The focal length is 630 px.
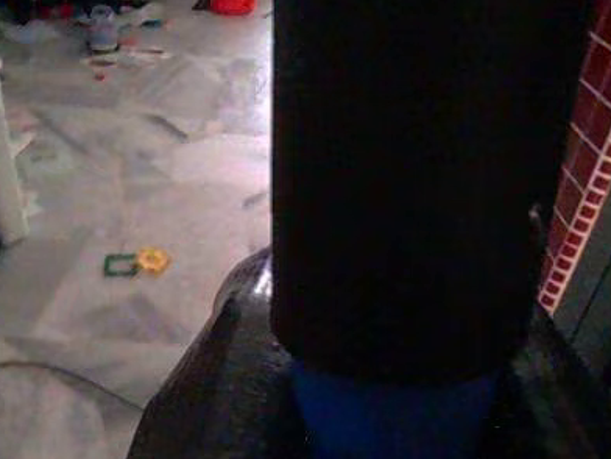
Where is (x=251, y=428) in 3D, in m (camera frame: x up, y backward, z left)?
(-0.018, -0.057, 0.005)

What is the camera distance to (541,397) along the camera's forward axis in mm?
60

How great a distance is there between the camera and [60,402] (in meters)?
1.042

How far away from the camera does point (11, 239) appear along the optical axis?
1356 mm

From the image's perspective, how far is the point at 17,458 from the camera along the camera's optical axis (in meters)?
0.952

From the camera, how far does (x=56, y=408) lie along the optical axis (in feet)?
3.388

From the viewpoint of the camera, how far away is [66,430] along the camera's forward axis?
3.279ft

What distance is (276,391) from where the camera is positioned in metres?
0.060

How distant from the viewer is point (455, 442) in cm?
6.2

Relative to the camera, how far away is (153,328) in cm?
119.7
